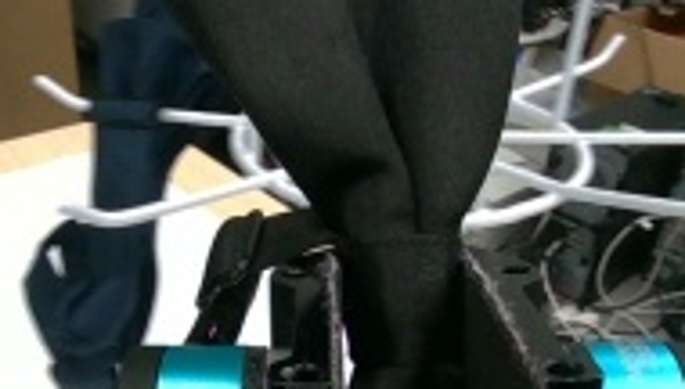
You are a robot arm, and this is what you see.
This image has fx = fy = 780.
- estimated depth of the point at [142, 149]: 21.9 cm
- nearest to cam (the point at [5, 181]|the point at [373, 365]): The point at [373, 365]
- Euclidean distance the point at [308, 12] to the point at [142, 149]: 12.6 cm
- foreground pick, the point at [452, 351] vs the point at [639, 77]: The point at [452, 351]
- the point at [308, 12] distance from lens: 10.4 cm
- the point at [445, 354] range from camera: 10.7 cm
